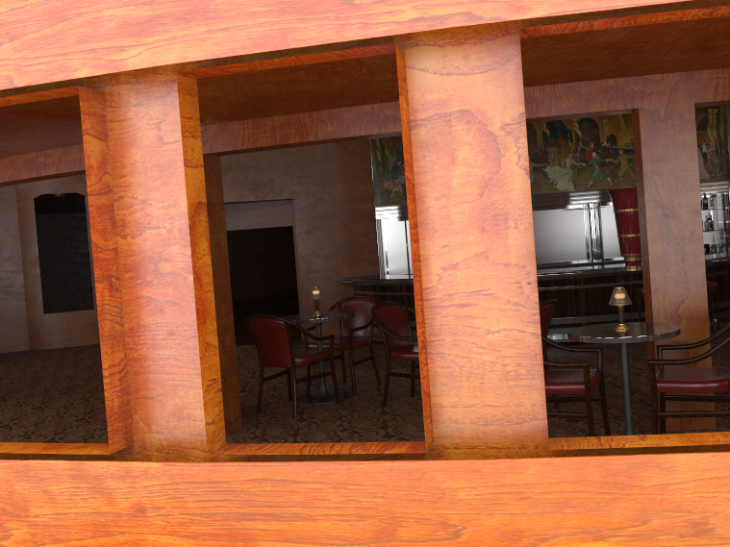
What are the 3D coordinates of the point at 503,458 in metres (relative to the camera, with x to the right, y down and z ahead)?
(0.50, 0.67, 3.11)

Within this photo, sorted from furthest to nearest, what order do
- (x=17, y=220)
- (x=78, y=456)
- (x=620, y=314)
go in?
(x=17, y=220), (x=620, y=314), (x=78, y=456)

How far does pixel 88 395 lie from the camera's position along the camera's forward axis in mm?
8509

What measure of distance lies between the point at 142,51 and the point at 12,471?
175cm

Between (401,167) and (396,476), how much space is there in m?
12.0

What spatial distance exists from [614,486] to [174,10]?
7.44ft

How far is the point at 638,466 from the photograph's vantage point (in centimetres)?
281

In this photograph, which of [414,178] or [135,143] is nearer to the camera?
[414,178]

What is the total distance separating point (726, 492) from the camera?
9.08 feet

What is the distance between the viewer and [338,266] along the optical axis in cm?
1448

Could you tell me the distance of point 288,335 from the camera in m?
6.71

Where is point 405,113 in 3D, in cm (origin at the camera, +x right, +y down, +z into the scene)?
(14, -57, 304)

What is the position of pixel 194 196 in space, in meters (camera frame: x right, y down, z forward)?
(-0.65, -0.29, 3.25)

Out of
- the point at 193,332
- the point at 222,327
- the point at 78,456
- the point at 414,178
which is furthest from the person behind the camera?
the point at 222,327

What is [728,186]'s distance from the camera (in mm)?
14767

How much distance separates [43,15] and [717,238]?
550 inches

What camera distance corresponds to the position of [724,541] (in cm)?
278

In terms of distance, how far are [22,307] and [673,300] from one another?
10468 millimetres

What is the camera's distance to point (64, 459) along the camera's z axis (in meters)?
3.64

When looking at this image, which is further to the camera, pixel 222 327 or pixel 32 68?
pixel 222 327

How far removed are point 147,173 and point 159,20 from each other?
62 centimetres

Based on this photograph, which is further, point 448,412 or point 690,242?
point 690,242

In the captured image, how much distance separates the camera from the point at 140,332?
3477mm
